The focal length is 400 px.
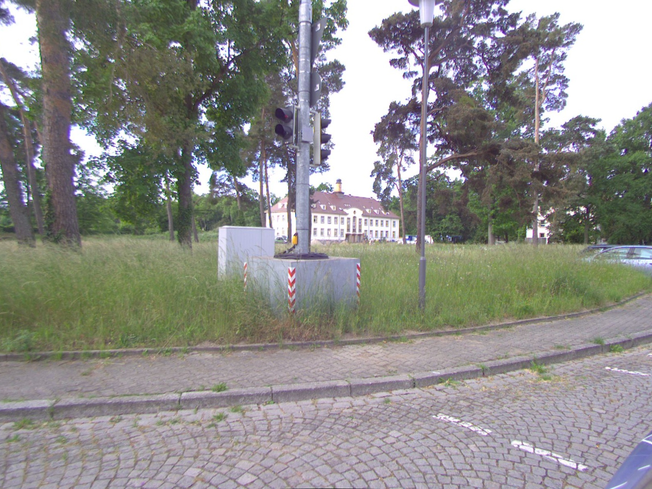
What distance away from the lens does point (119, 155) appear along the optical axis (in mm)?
15369

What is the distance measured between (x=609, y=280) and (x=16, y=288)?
12514 mm

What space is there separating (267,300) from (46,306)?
9.78 ft

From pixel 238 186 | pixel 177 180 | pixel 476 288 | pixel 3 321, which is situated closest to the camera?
pixel 3 321

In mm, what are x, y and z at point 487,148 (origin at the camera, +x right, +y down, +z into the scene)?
(7417, -4249, 18441)

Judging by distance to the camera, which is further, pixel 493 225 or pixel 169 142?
pixel 493 225

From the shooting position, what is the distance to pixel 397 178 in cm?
7375

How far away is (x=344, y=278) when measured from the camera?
6466 millimetres

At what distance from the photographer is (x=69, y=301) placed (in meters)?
5.39

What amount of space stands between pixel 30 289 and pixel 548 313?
8494mm

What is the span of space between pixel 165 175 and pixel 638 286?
17.3 metres

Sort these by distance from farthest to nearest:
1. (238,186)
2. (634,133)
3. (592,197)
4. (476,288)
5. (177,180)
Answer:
1. (634,133)
2. (592,197)
3. (238,186)
4. (177,180)
5. (476,288)

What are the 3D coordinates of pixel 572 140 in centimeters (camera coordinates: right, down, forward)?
(3465, -1403, 5634)

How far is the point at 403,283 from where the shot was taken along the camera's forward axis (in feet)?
24.9

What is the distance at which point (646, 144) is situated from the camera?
7232 cm

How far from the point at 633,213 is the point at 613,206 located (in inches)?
116

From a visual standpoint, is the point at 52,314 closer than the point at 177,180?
Yes

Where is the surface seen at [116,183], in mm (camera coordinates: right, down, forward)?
(-8707, -2440, 16857)

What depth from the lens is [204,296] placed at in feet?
20.1

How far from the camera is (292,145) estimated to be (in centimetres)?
661

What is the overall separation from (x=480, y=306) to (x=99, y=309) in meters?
6.18

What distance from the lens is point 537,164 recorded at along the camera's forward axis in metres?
17.7

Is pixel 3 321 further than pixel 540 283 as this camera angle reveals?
No
